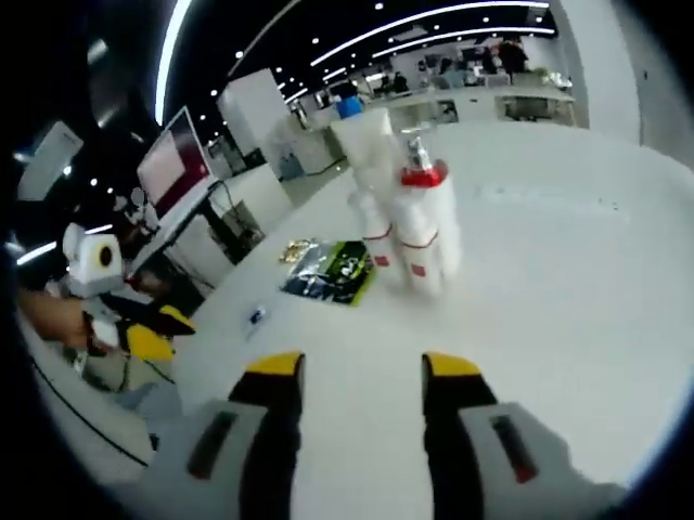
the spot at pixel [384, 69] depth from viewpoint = 429.1cm
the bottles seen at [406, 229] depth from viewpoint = 18.4cm
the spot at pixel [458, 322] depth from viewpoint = 20.4cm
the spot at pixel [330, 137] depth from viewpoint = 370.5cm
